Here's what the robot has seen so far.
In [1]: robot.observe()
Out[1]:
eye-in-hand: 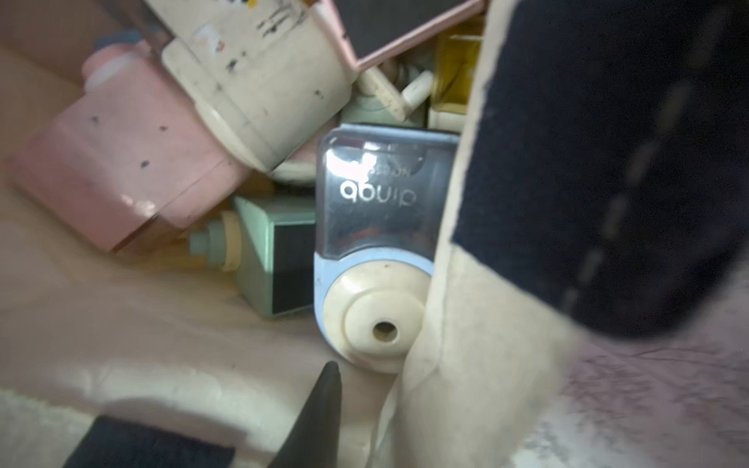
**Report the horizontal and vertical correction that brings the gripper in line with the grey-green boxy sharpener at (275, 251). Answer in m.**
0.048 m left, then 0.020 m up

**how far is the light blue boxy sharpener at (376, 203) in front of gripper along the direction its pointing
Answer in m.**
0.028 m

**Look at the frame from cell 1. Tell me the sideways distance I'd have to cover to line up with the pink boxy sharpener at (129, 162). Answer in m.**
0.114 m left

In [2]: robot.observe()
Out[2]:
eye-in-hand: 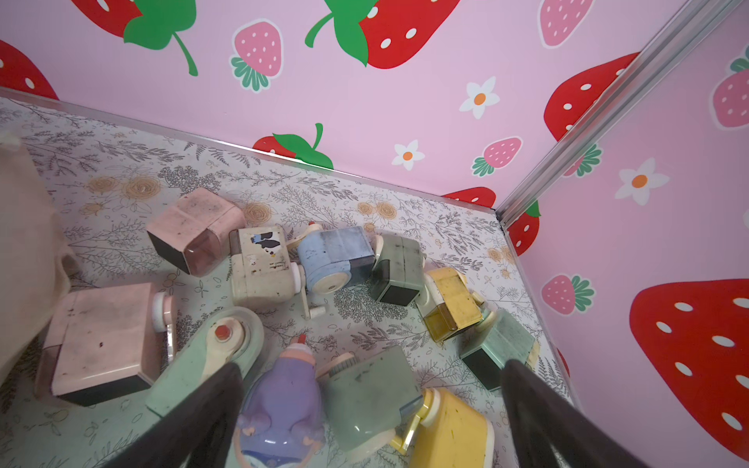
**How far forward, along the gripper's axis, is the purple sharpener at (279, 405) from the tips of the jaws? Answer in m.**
0.059 m

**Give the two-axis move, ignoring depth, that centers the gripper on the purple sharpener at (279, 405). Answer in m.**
0.070 m left, then 0.111 m down

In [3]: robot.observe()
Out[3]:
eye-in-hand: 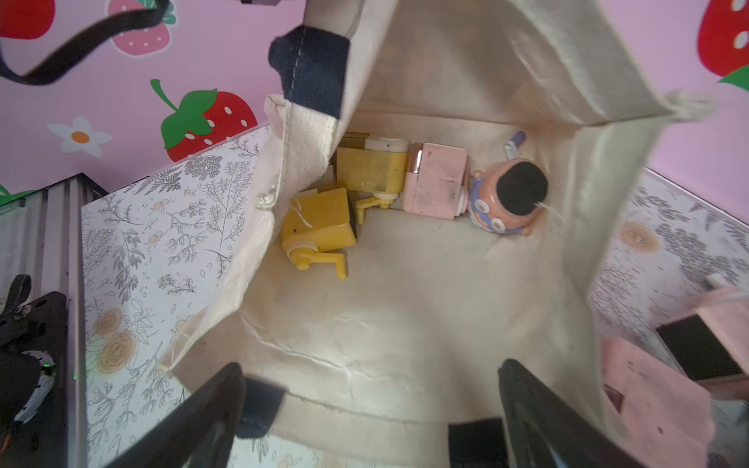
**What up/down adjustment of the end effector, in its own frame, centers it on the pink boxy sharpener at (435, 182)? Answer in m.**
0.004 m up

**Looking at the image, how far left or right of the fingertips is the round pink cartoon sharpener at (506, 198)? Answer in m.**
0.127 m right

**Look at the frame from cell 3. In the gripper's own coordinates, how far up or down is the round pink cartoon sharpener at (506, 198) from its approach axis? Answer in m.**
0.002 m up

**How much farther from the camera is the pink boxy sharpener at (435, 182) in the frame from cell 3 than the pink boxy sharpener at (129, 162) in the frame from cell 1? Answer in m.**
0.163 m

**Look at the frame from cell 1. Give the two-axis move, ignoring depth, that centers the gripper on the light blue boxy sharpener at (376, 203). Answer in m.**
0.002 m right, then 0.053 m up

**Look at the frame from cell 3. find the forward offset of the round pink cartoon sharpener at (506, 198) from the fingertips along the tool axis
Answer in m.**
0.174 m

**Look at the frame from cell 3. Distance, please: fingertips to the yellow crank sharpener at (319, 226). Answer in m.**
0.206 m

